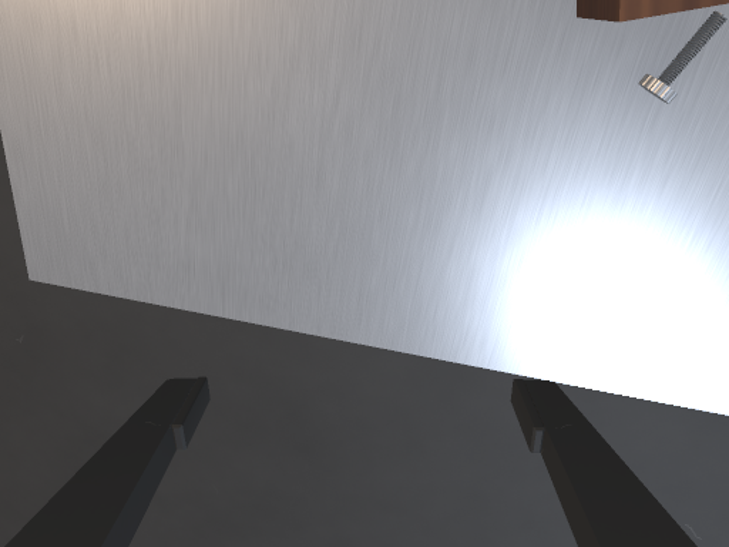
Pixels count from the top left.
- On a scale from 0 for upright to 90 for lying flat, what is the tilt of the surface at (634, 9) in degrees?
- around 90 deg
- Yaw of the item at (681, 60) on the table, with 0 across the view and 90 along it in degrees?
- around 59 deg
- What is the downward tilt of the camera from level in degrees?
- around 62 deg
